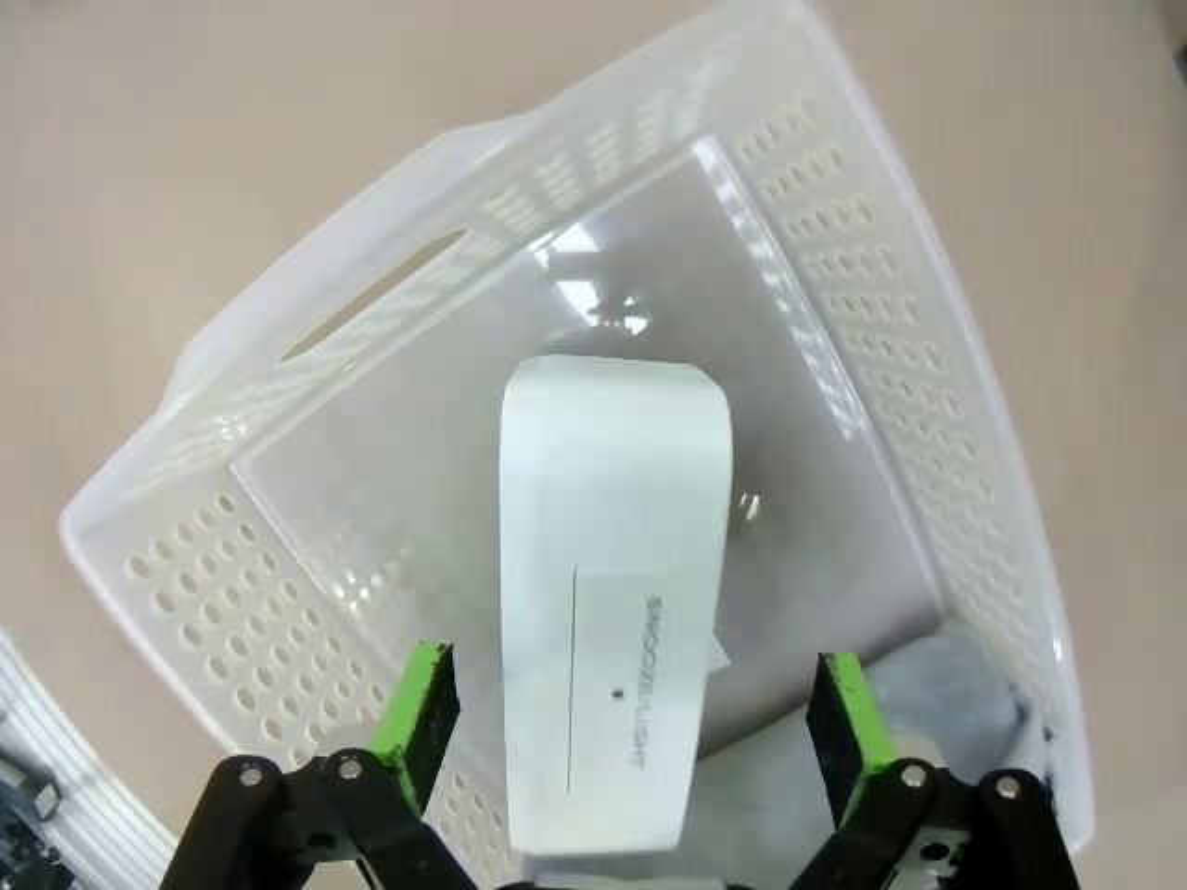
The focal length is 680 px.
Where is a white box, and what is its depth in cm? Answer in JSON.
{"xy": [612, 538], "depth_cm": 13.5}
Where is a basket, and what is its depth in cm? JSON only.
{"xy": [240, 612], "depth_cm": 18.8}
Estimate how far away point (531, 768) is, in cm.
15.7
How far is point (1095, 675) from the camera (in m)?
0.201
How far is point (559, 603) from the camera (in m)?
0.141
